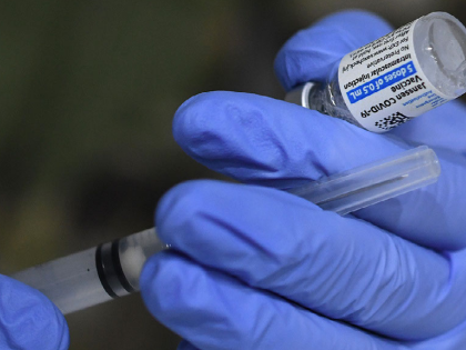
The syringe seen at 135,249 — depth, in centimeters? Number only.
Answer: 10.7
